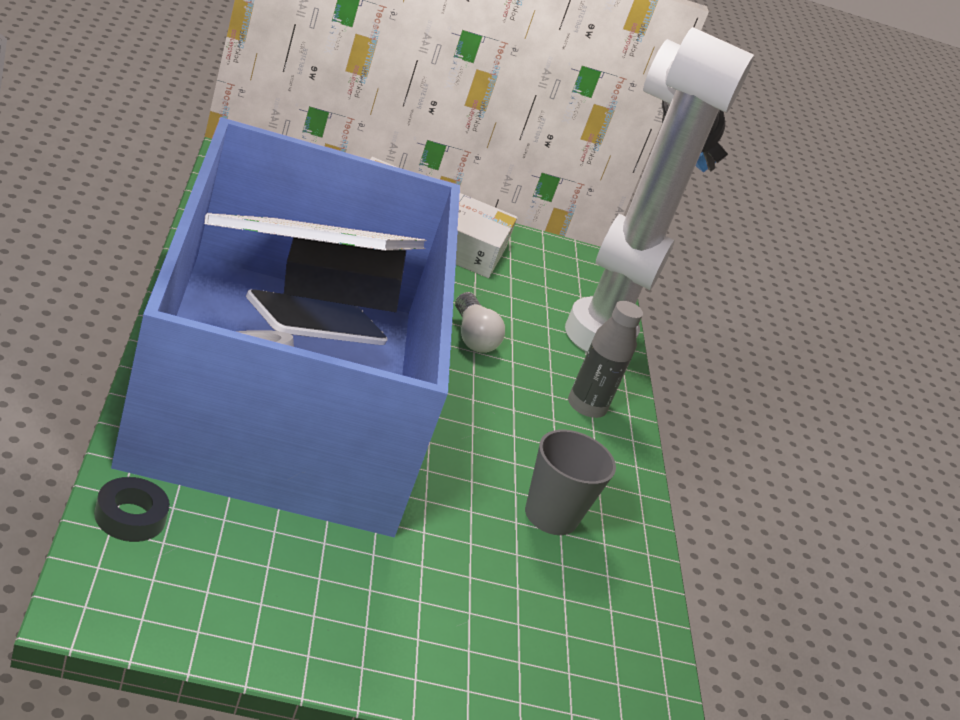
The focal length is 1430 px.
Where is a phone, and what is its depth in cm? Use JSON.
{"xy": [316, 318], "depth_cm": 138.8}
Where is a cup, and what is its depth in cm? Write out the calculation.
Position in the image: (563, 493)
Edges: (531, 522), (591, 437)
Apparent span = √((591 - 531)² + (522 - 437)²) = 104 px
Physical span ≈ 10.1 cm
Depth = focal length · physical span / apparent span = 1430 · 10.1 / 104 = 138.9 cm
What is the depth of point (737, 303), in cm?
361.8
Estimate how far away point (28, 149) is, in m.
3.181
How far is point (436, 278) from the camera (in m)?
1.428
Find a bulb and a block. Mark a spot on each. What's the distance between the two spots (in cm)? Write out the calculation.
Bulb: at (479, 324), depth ≈ 155.9 cm
Block: at (344, 273), depth ≈ 138.3 cm
Offset in the image plane ≈ 13.8 cm
Depth offset = 155.9 - 138.3 = 17.6 cm
Total distance = √(offset in the image plane² + depth offset²) = √(13.8² + 17.6²) = 22.4 cm
